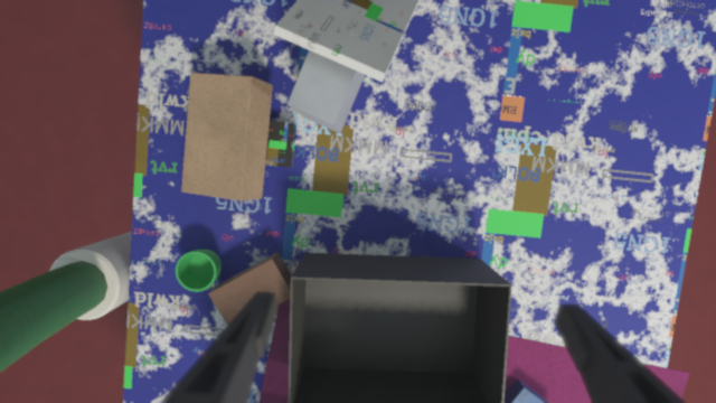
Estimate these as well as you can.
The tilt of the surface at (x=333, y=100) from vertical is 90 deg.
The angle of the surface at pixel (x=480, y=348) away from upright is 0 deg.
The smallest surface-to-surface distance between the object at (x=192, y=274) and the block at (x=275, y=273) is 6 millimeters.
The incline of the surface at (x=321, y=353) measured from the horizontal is 0 deg.
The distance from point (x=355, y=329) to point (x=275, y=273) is 131 millimeters.
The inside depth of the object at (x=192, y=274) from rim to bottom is 30 millimeters.
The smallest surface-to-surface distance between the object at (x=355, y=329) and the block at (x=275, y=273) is 8 millimeters.
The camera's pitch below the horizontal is 84 deg.
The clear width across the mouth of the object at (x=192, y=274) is 44 millimeters.
